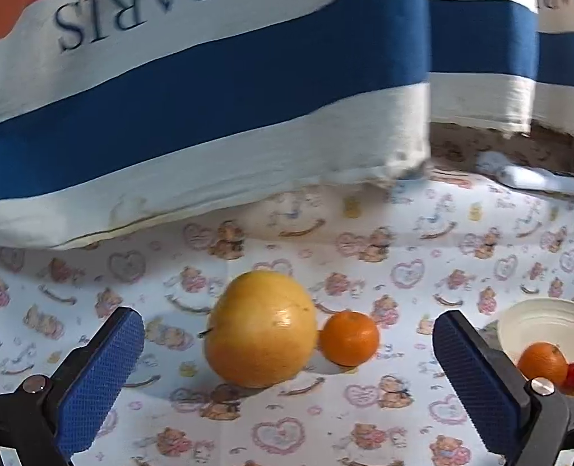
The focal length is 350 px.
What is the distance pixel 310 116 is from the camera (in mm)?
196

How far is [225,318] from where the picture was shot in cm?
21.8

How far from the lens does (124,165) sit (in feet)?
0.672

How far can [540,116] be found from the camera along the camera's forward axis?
1.025 feet

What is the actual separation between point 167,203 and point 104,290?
0.137 metres

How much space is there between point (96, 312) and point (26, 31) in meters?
0.248

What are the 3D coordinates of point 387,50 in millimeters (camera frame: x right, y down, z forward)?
(54, -97, 160)

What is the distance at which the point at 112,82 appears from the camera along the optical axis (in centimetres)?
19.3

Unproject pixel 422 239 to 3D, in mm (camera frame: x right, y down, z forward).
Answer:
(128, 7, 307)

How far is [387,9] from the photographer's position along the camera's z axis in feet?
0.499

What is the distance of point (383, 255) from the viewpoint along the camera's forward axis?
0.311 metres

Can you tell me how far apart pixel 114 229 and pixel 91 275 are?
10.5cm

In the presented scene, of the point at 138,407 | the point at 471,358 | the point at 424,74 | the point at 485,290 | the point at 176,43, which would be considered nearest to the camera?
the point at 471,358

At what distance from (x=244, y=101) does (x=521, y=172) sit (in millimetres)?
298

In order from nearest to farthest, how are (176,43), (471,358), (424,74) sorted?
(471,358) → (424,74) → (176,43)

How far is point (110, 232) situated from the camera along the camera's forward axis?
20.8 centimetres

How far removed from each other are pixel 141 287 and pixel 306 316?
0.511 ft

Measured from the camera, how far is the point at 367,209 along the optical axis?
0.289 meters

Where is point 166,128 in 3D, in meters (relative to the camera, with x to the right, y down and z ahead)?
(-0.077, -0.066, 0.203)

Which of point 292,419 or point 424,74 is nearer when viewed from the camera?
point 424,74

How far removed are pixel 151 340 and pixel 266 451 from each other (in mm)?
150

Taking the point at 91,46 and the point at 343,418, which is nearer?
the point at 91,46

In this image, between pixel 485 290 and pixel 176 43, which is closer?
pixel 176 43
